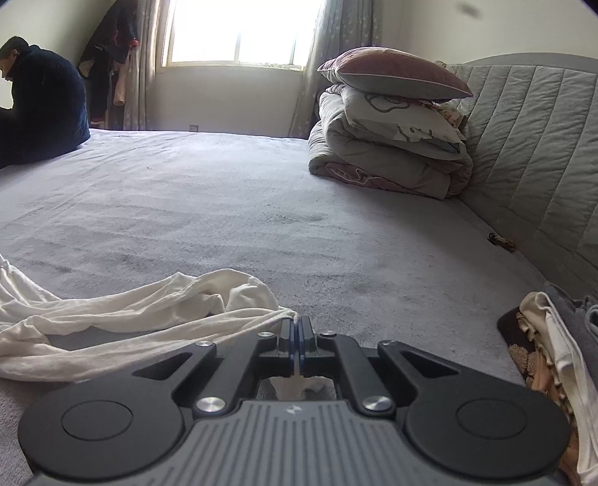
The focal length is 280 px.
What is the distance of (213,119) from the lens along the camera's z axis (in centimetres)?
230.7

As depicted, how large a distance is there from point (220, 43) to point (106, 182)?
2193 mm

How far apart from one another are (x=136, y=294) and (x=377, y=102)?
0.763m

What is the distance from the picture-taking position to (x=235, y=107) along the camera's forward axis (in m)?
2.274

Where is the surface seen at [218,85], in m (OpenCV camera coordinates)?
(-0.709, -1.403, 2.159)

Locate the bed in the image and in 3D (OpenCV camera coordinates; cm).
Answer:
[221, 209], at (-15.8, -7.0, 56.3)

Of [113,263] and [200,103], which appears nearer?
[113,263]

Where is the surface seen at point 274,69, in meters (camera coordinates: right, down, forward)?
(-0.209, -1.517, 2.127)

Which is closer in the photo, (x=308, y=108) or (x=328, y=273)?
(x=328, y=273)

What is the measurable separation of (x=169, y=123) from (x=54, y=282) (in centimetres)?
246.5

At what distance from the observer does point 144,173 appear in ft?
2.381

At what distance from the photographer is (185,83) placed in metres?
2.110

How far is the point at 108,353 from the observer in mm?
152

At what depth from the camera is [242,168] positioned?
0.846m

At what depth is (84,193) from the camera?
1.824 feet

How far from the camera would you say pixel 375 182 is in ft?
2.729

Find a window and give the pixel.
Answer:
[237,30]

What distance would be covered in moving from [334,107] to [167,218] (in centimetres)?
66.9

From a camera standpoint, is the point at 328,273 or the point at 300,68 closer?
the point at 328,273
